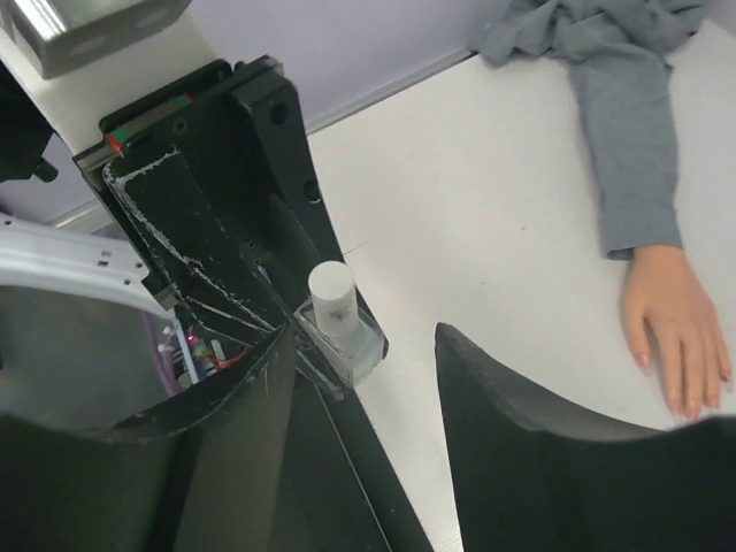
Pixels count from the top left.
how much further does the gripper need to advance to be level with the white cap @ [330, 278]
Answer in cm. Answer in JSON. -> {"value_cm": 1.5}
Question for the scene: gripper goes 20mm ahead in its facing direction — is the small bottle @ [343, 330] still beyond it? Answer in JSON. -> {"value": false}
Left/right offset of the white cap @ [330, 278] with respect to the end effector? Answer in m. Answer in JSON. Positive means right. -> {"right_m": -0.012}
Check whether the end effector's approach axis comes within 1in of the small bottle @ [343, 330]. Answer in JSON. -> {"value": true}
